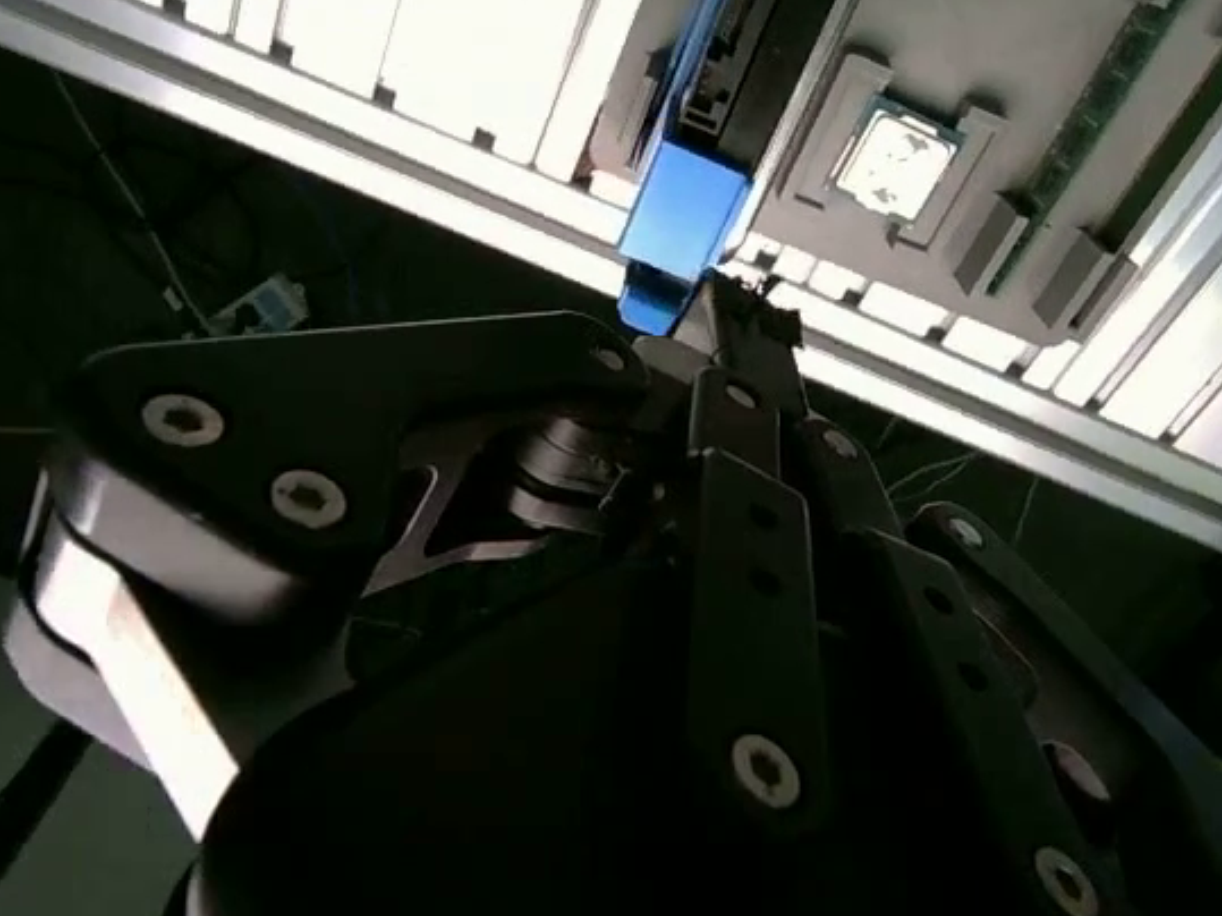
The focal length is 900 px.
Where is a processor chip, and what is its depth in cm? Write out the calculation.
Position in the image: (892, 168)
Opposite edges: (869, 209), (920, 119)
Size in pixels = sqrt((920 - 869)^2 + (209 - 119)^2) = 103 px
Real size ≈ 3.5 cm
Depth = focal length * real size / size in pixels = 900 * 3.5 / 103 = 30.6 cm
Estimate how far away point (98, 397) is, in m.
0.07
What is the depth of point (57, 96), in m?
1.15
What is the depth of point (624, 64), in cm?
31.9
